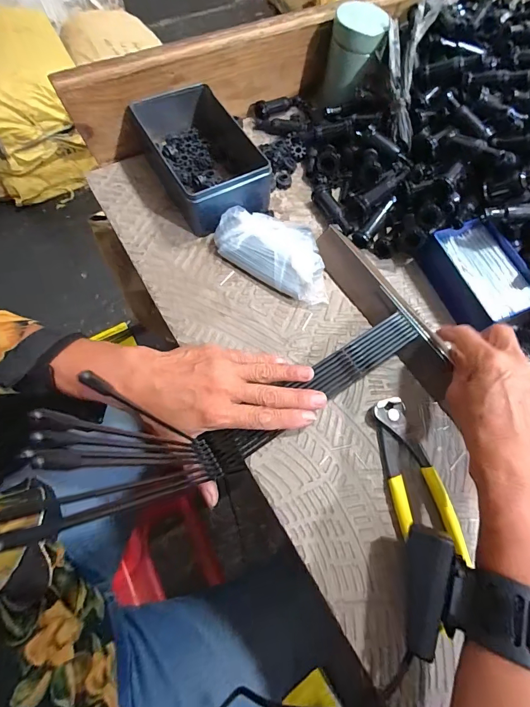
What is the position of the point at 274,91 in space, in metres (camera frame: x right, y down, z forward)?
(0.016, -0.350, 0.452)

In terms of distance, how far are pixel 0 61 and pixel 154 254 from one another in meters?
1.591

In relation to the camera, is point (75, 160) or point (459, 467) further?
point (75, 160)

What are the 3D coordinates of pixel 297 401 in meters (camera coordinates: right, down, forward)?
(0.032, 0.038, 0.321)

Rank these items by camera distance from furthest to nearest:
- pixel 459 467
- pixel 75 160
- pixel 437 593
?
pixel 75 160
pixel 459 467
pixel 437 593

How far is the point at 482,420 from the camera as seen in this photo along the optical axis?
24.8 centimetres

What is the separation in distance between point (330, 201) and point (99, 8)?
169.7 cm

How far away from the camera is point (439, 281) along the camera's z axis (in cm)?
37.1

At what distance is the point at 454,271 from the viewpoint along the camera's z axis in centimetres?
35.4

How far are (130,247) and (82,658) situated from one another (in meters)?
0.342

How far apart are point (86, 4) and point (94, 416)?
5.976 feet

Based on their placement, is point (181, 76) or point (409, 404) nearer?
point (409, 404)

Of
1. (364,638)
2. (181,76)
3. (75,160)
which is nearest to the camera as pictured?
(364,638)

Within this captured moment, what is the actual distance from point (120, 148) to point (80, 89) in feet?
0.278

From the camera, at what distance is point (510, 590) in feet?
0.702

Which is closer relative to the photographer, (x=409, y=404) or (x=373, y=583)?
(x=373, y=583)

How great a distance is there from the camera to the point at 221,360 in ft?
1.086

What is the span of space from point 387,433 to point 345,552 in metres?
0.099

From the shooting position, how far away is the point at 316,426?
337 millimetres

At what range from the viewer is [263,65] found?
0.412m

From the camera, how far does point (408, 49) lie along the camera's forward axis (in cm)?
36.1

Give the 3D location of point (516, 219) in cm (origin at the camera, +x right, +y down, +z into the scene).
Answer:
(25.6, -13.7, 33.3)

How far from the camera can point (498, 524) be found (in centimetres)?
22.8
